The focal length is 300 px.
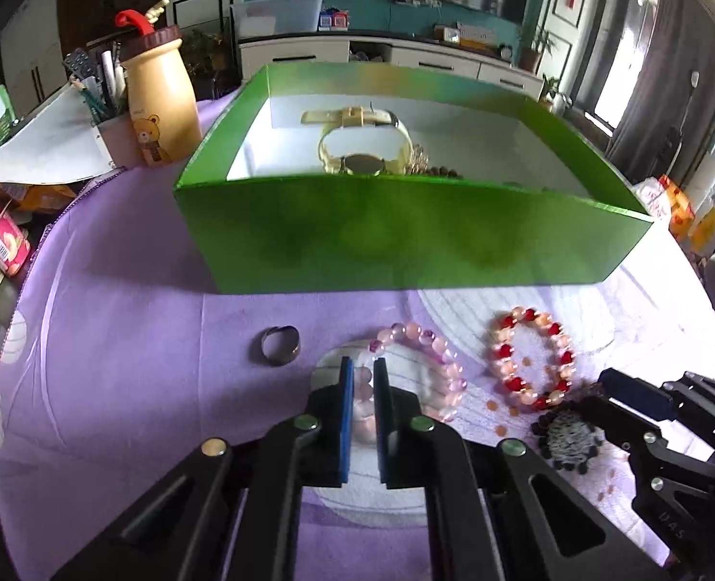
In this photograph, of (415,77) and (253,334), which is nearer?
(253,334)

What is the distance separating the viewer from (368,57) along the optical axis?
4.503 feet

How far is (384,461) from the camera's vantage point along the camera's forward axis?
7.2 cm

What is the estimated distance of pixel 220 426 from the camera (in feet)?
0.372

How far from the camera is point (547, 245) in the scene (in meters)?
0.137

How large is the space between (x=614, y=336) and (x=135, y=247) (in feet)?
1.159

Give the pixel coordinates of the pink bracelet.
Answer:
[421, 365]

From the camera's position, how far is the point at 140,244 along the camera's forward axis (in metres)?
0.170

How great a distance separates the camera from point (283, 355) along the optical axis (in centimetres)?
13.6

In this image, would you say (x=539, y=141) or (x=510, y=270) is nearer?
(x=510, y=270)

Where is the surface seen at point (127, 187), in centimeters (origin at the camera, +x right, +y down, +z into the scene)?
(-22.3, -9.9, 20.9)

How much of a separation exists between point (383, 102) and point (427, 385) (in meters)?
0.259

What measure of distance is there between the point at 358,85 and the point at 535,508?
1.021ft

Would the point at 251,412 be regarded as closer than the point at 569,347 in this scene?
Yes

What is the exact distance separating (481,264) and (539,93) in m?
2.413

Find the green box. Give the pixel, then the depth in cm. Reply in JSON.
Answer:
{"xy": [409, 236], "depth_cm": 12.7}

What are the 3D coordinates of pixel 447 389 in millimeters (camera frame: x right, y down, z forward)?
(42, 47, 130)

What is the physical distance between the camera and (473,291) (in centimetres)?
16.7

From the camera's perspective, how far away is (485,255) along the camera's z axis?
5.59 inches
